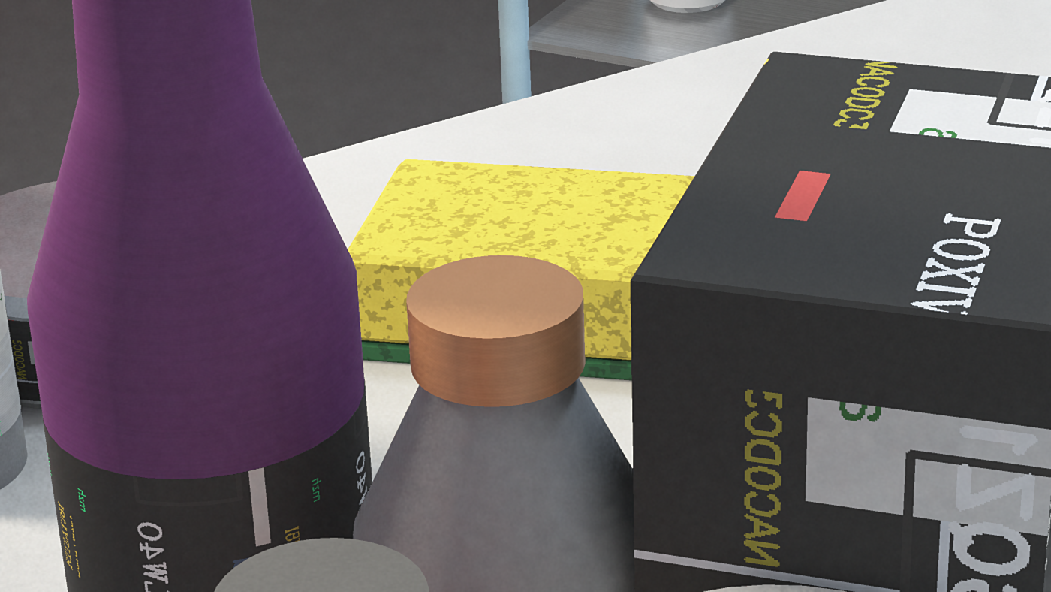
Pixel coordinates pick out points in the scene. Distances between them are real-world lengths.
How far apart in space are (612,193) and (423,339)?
31.4cm

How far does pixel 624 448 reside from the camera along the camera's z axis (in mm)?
663

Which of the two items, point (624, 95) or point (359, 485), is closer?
point (359, 485)

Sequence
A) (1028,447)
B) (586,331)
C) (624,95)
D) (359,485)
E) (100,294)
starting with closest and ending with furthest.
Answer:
(1028,447), (100,294), (359,485), (586,331), (624,95)

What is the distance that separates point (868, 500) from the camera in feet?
1.310

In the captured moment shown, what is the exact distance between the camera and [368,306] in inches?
27.55

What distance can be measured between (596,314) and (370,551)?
339mm

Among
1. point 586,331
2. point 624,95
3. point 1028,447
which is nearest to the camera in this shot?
point 1028,447

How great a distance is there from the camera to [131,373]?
430mm

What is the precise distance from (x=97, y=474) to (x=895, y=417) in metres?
0.145

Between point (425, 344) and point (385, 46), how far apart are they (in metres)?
2.644

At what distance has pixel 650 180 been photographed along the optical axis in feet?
2.395

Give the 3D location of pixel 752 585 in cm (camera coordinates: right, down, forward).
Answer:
(3.8, 4.8, 41.4)

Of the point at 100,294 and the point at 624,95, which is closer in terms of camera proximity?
the point at 100,294

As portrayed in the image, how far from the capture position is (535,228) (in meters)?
0.705

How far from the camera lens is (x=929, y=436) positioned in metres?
0.390

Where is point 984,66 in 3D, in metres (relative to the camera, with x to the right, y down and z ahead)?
(0.163, -0.081, 0.883)

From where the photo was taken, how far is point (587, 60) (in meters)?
2.975

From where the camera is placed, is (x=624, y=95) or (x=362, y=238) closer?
(x=362, y=238)

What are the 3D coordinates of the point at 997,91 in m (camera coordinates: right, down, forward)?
(0.086, -0.037, 0.454)

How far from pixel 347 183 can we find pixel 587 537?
1.333 ft

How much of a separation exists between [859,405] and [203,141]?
0.395 ft

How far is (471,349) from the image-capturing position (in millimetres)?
408
